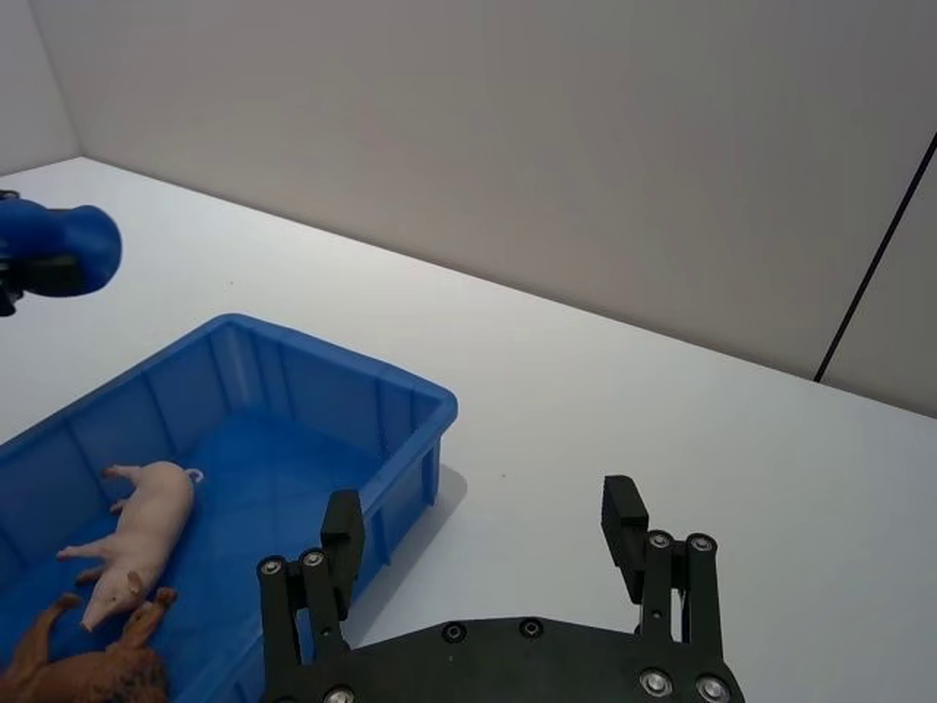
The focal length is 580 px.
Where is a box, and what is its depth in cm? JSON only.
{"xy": [416, 391], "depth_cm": 32.2}
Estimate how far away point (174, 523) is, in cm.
30.2
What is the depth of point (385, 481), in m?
0.269
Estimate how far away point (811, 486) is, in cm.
36.9
